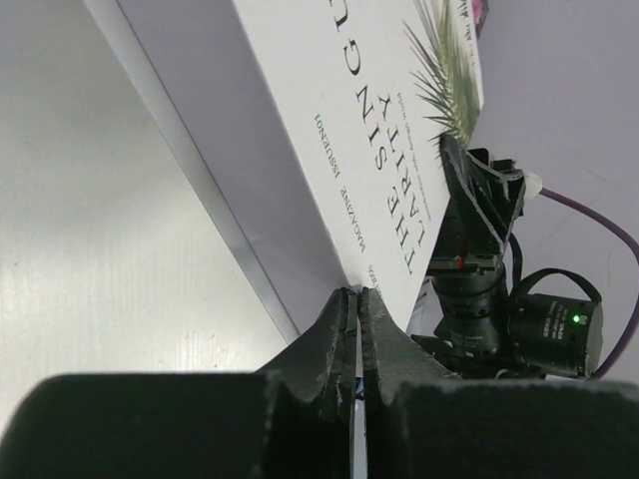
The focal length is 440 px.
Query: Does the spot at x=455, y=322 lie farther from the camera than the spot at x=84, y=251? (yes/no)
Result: Yes.
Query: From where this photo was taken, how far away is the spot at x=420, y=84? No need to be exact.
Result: About 21 centimetres.
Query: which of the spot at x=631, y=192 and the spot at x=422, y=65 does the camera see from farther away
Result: The spot at x=631, y=192 lies farther out.
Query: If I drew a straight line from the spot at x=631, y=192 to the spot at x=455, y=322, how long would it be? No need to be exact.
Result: About 52 centimetres, straight-line.
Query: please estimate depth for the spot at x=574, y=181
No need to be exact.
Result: It's about 69 centimetres away.
